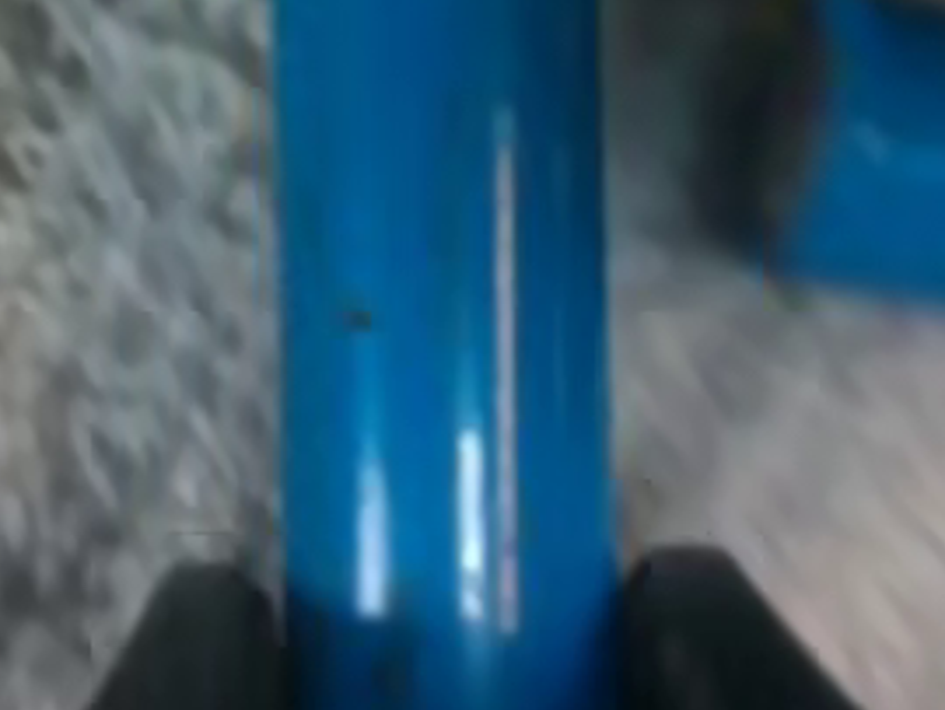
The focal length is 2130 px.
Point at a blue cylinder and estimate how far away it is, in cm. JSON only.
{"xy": [449, 557], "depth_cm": 9.2}
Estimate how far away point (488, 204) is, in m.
0.094
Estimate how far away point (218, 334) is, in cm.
13.1
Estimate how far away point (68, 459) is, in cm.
13.0
